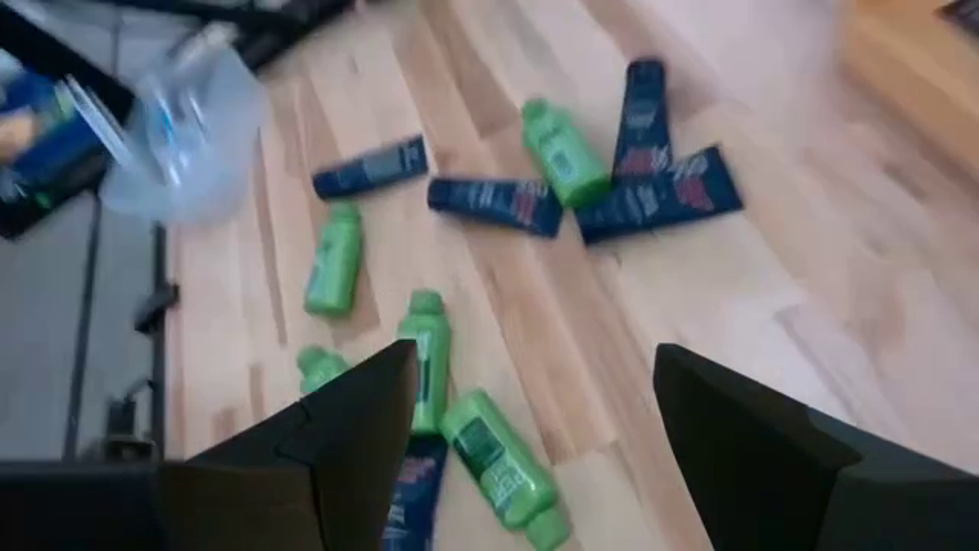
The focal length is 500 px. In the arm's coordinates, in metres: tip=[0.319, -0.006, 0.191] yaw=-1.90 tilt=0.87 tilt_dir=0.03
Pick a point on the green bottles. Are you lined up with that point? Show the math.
Green bottles: pixel (493, 458)
Where the gripper would land if it went straight down: (650, 454)
Error right in the image ≈ -0.086 m
Error up in the image ≈ -0.001 m
Image right, in the arm's axes = (cos(yaw), sin(yaw)) = (cos(-1.90), sin(-1.90)) = (-0.323, -0.946)
Image up, in the arm's axes = (-sin(yaw), cos(yaw)) = (0.946, -0.323)
Move = error right × image right + error up × image up = -0.086 × (-0.323, -0.946) + (-0.001) × (0.946, -0.323) = (0.027, 0.082) m
New position = tip + move = (0.319, -0.006) + (0.027, 0.082) = (0.346, 0.076) m
Distance to move = √(0.027² + 0.082²) = 0.086 m
Lined up (within 0.02 m)? 0.086 ≥ 0.02, so no
